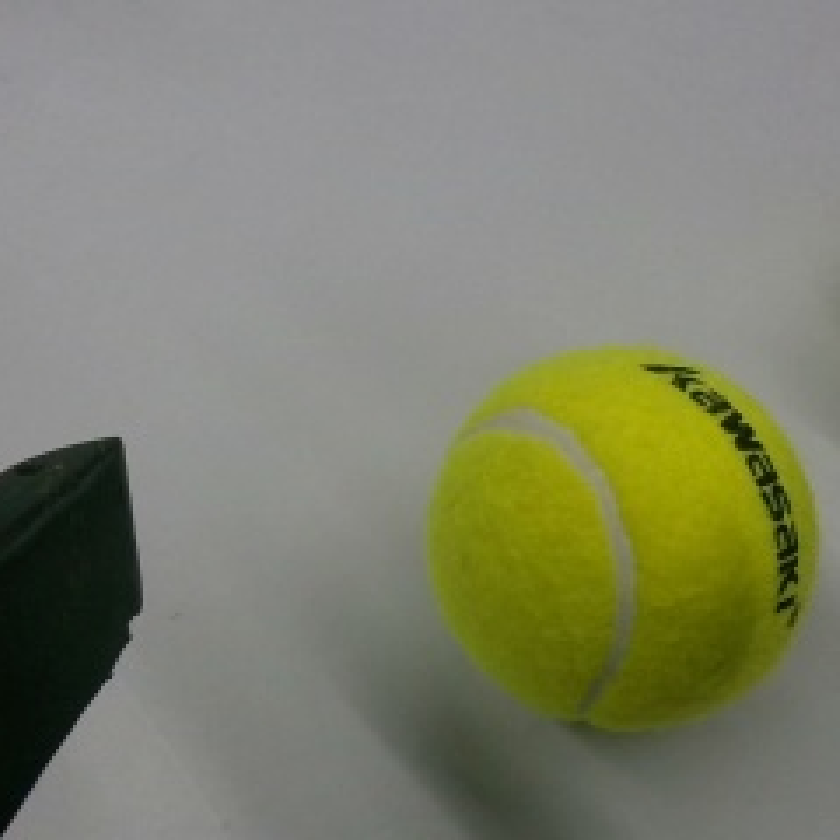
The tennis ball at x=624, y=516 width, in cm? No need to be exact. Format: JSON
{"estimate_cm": 6}
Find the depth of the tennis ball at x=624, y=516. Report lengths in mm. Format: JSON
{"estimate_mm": 107}
